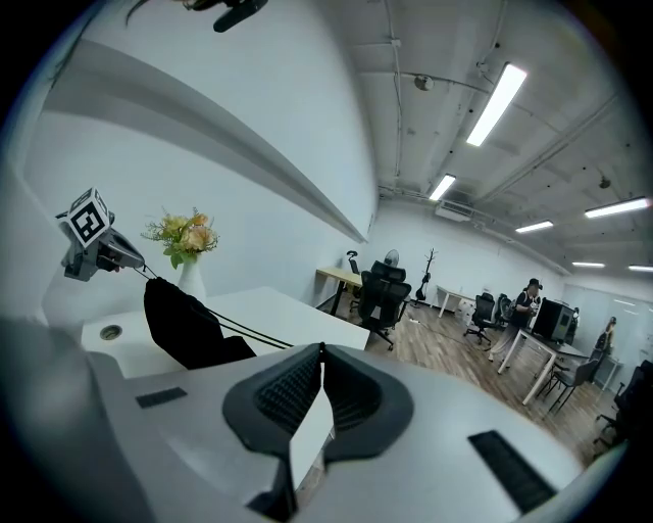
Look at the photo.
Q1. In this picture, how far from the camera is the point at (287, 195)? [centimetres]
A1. 102.9 centimetres.

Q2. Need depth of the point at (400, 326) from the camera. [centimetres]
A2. 238.2 centimetres.

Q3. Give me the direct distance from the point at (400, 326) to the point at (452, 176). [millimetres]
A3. 2659 millimetres.

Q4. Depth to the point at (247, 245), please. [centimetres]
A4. 85.0 centimetres.

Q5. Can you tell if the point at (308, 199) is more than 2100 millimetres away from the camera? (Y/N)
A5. N.

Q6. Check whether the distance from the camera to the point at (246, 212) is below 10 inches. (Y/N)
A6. N.

